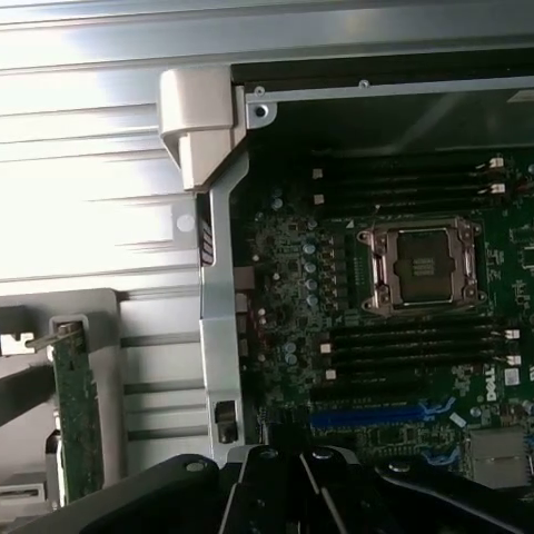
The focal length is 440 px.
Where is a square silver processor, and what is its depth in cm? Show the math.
Location: (424, 258)
Edges: (373, 269), (474, 263)
Size in pixels = sqrt((474 - 373)^2 + (269 - 263)^2) = 101 px
True size: about 8.3 cm
Distance from the camera = focal length * true size / size in pixels = 440 * 8.3 / 101 = 36.2 cm
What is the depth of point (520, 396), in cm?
35.4
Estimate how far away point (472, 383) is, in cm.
35.4
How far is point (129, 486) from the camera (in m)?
0.089
